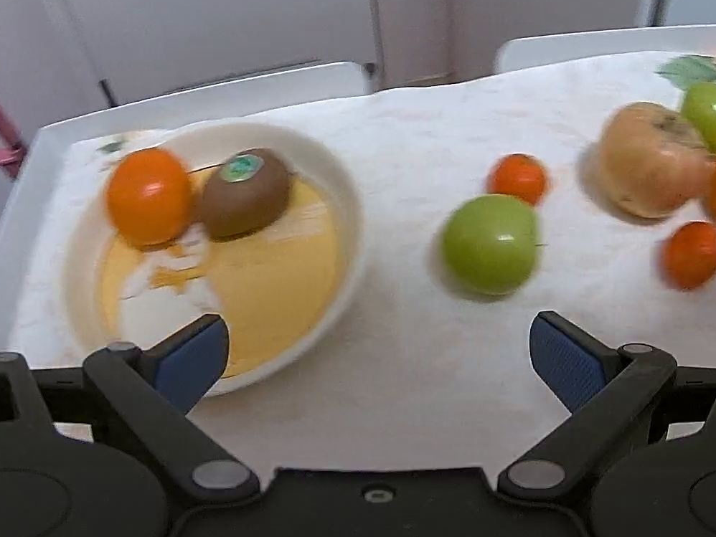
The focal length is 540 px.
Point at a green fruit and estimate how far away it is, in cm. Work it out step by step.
Location: (491, 236)
Edges: (489, 195), (489, 294)
Apparent size = 294 - 195 = 99 px
True size ≈ 5.2 cm
Depth = focal length × true size / apparent size = 540 × 5.2 / 99 = 28.4 cm
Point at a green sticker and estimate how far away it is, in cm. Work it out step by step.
Location: (239, 168)
Edges: (221, 178), (260, 158)
Apparent size = √((260 - 221)² + (178 - 158)²) = 44 px
True size ≈ 2.6 cm
Depth = focal length × true size / apparent size = 540 × 2.6 / 44 = 31.9 cm
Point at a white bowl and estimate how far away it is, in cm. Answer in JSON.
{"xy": [204, 145], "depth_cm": 36.1}
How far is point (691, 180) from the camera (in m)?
0.272
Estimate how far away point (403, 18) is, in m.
1.316
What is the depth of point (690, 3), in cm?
45.9
